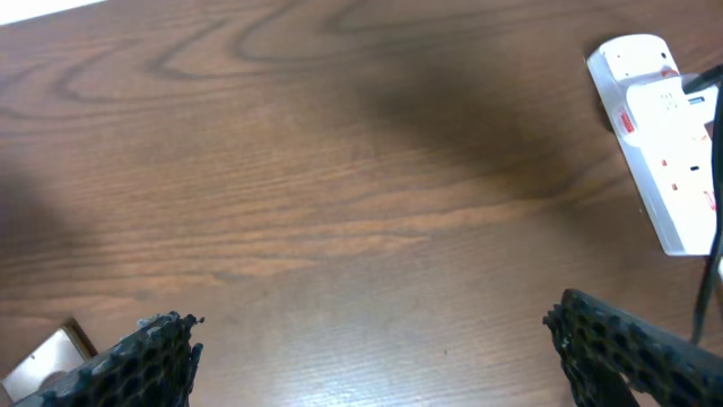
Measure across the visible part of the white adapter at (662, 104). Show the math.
Physical size ≈ 18.7 cm
Edges: (634, 35), (714, 228)
Size in pixels = √((714 - 634)² + (228 - 35)²) = 209 px
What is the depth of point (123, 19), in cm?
41.7
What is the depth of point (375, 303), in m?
0.34
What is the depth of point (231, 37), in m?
0.40
